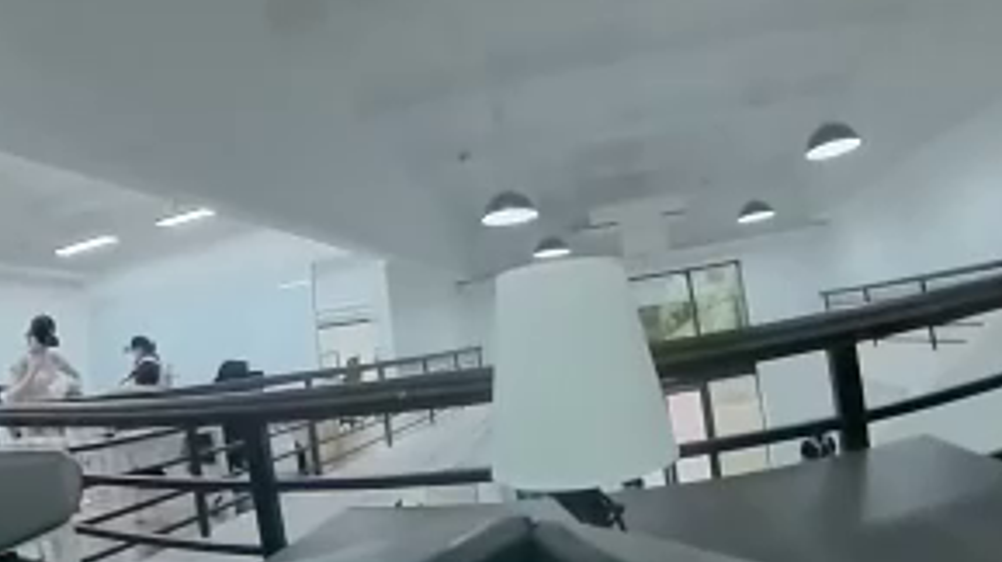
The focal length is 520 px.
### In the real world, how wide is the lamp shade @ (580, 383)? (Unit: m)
about 0.126 m

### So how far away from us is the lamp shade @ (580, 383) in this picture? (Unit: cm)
about 38.4 cm

